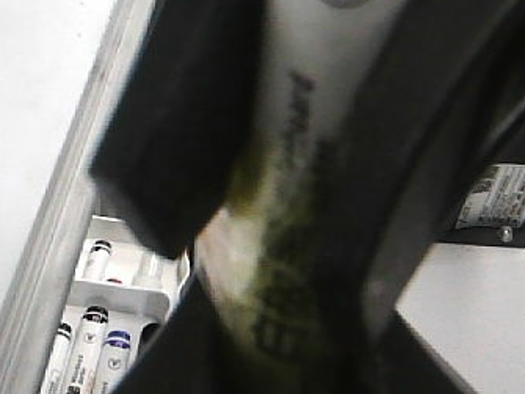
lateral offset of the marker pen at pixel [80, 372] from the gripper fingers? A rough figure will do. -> Left by 0.10 meters.
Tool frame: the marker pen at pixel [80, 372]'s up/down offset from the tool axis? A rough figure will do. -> Down by 0.20 meters.
